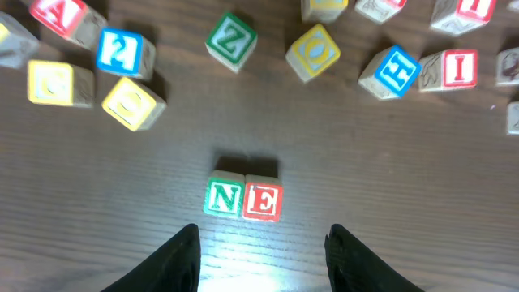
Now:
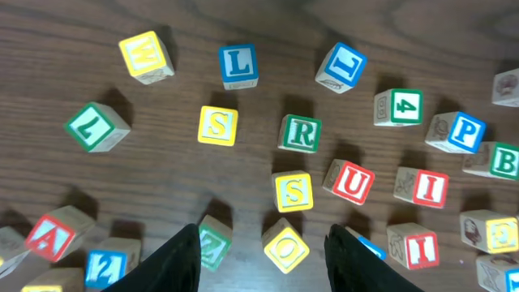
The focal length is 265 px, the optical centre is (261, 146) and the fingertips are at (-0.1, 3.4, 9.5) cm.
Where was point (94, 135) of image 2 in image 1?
out of view
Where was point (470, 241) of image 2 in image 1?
[508, 77]
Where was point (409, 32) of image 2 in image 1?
out of view
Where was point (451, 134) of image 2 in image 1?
out of view
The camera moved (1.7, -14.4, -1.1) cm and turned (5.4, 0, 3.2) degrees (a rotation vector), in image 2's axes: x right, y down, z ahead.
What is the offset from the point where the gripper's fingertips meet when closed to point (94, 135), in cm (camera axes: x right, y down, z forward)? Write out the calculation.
In image 1: out of view, so can't triangulate
Estimated depth ≈ 20.8 cm
Right of the camera ≈ -13.3 cm
Down from the camera ≈ -0.8 cm
From the fingertips = (right, down, depth) - fingertips = (-13.3, -0.8, 20.8) - (-0.1, 3.4, 9.5) = (-13.2, -4.2, 11.3) cm
If I closed now, would that point be between the fingertips? no
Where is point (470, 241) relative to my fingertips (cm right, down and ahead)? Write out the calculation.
In image 1: (508, 77)
Lens distortion: small
With the camera's turn undone = (508, 77) rotated by (-5.4, 0, -3.2) degrees = (499, 90)
Disparity in y = 90 - 241 = -151 px
Pixels from centre = 90 - 146 = -56 px
Depth = (focal length × move down - pixels from centre × move ahead) / disparity = (265 × (-14.4) - (-56) × (-1.1)) / (-151) = (-3816 - 61.6) / (-151) = -3877.6 / (-151) = 25.7 cm
Right of the camera ≈ 20.7 cm
Down from the camera ≈ 9.4 cm
From the fingertips = (right, down, depth) - fingertips = (20.7, 9.4, 25.7) - (-0.1, 3.4, 9.5) = (20.8, 6.0, 16.2) cm
If I closed now, would that point be between the fingertips? no
